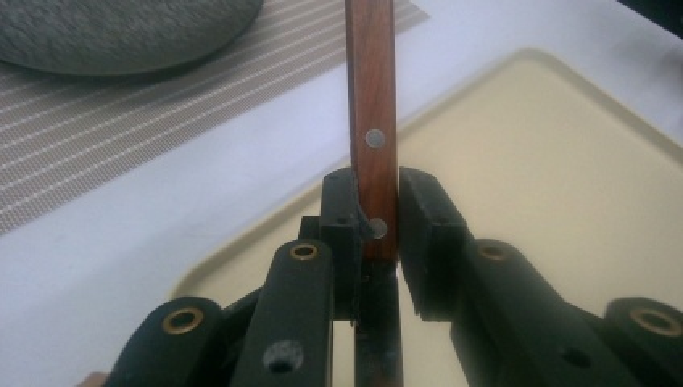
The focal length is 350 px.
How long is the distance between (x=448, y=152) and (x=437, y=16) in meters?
0.173

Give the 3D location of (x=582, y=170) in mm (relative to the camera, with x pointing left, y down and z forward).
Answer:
(-185, -17, 264)

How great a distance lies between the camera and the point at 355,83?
0.335ft

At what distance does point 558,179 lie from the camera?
0.835ft

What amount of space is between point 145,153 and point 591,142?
0.329m

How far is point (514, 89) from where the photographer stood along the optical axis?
0.298m

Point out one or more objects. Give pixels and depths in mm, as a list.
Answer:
- riveted handle [371,97]: 102 mm

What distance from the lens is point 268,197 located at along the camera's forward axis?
205mm

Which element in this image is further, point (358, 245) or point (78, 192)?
point (78, 192)

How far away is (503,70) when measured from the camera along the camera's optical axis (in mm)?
307

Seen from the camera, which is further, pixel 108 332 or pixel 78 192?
pixel 78 192

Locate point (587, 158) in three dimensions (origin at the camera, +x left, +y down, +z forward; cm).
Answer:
(-19.4, -2.7, 27.1)

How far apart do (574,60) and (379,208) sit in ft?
1.188

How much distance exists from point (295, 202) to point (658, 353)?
160 millimetres

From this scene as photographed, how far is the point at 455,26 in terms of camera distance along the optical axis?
1.112 feet

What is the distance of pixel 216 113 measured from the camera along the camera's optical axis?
22.9 cm

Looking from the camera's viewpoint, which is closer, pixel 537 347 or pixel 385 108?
pixel 537 347

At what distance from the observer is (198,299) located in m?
0.066
